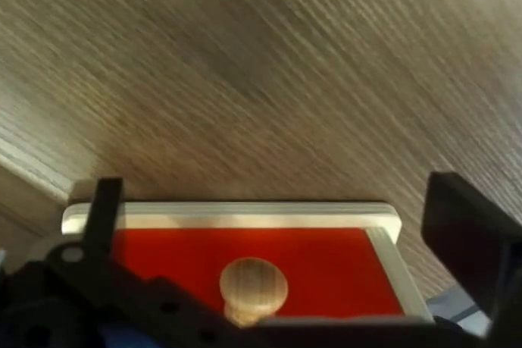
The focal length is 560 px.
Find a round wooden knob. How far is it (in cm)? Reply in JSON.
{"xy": [252, 277], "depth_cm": 20.4}
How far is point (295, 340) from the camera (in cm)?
9.0
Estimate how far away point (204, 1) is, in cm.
19.8
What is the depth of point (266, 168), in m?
0.241
